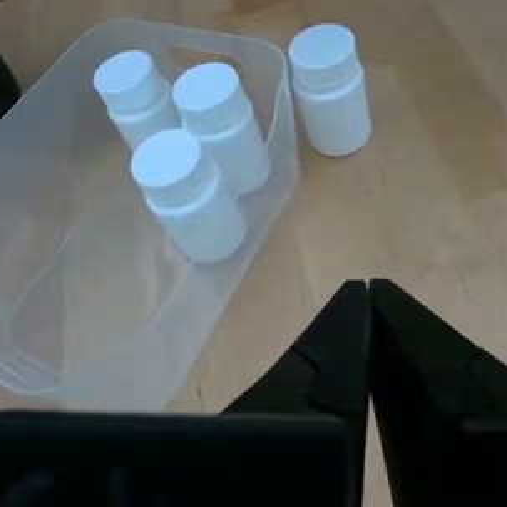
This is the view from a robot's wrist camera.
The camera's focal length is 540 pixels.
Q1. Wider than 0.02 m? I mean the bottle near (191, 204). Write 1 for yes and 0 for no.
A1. 1

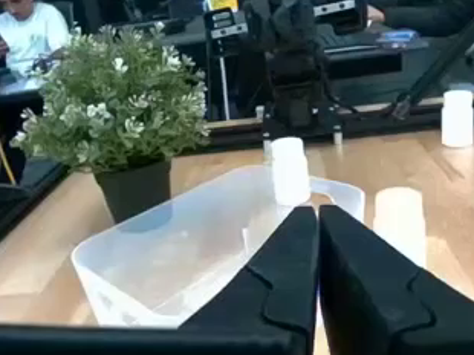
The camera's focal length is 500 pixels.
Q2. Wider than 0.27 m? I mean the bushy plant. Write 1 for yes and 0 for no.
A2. 0

